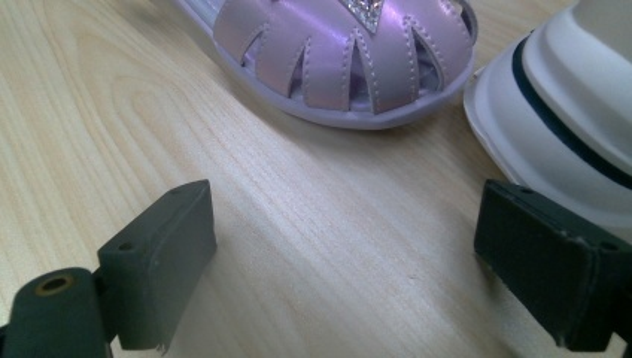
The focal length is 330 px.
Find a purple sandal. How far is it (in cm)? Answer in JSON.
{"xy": [343, 60], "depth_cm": 9.8}
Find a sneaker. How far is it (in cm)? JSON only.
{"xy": [565, 97], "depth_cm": 8.1}
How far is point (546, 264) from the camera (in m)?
0.07
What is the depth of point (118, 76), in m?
0.14
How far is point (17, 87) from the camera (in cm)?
13.7
